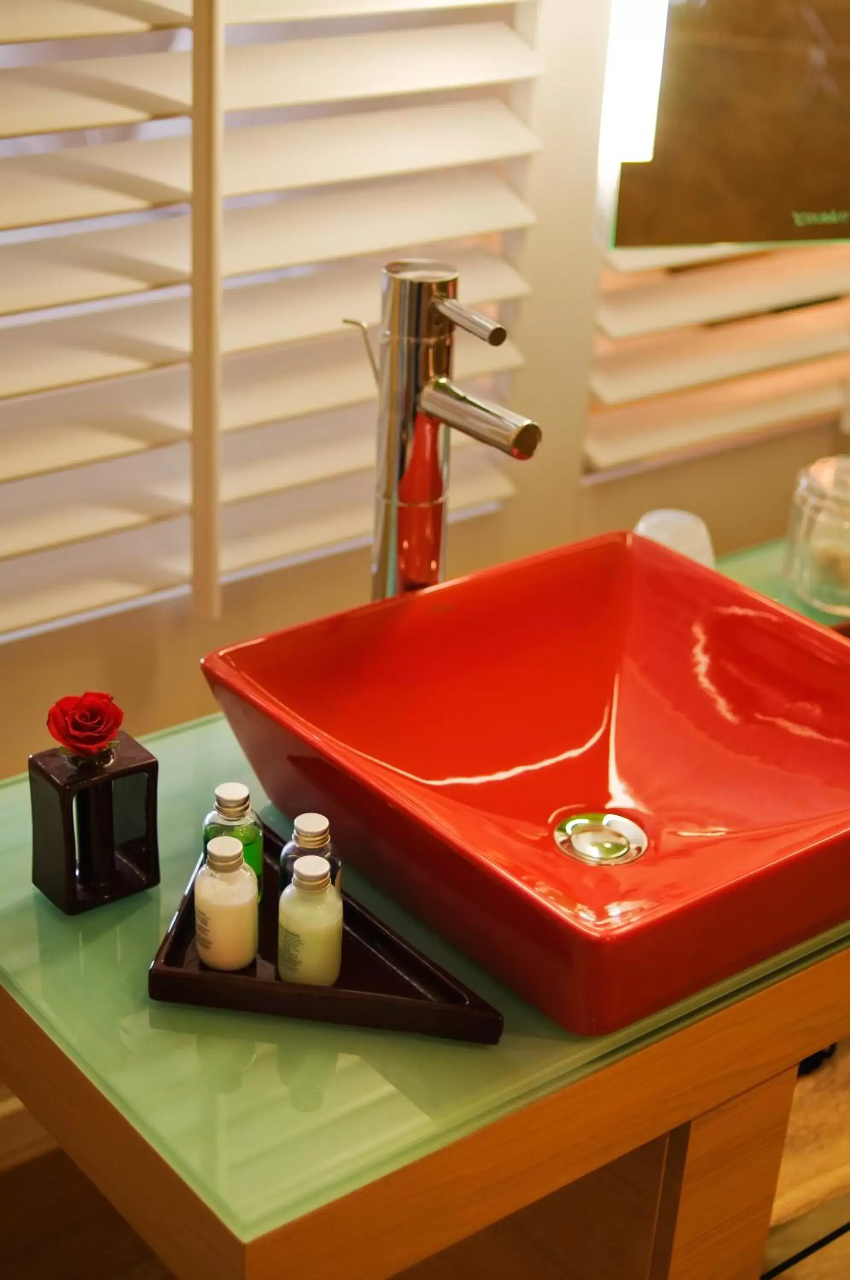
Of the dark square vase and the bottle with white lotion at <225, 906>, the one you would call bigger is the dark square vase.
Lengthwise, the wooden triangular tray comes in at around 0.2 m.
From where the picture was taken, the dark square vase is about 1.4 m away.
